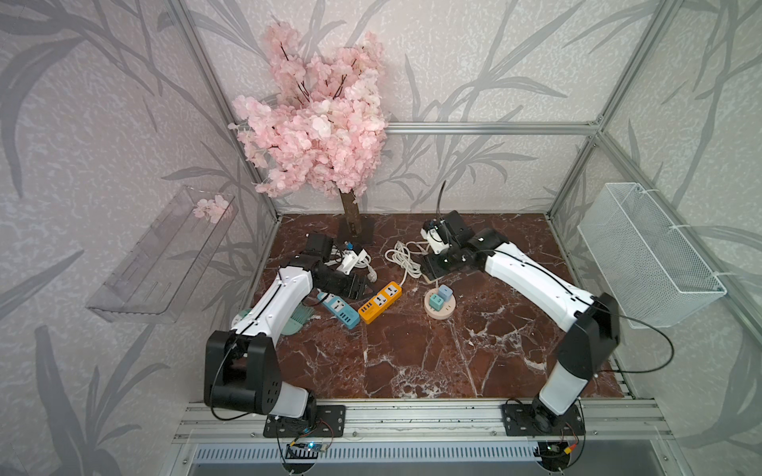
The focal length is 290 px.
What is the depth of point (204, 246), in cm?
65.9
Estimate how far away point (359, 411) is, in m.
0.784
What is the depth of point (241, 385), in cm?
44.2
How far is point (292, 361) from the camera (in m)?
0.852
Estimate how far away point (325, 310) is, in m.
0.956
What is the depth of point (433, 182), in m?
1.165
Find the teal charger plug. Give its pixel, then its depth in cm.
(435, 302), 89.4 cm
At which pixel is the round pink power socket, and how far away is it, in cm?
(448, 308), 92.8 cm
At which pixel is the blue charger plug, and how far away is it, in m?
(445, 293), 0.922 m
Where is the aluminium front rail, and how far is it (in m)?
(368, 420), 0.765 m
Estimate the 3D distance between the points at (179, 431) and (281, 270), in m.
0.560
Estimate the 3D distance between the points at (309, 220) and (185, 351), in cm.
61.1
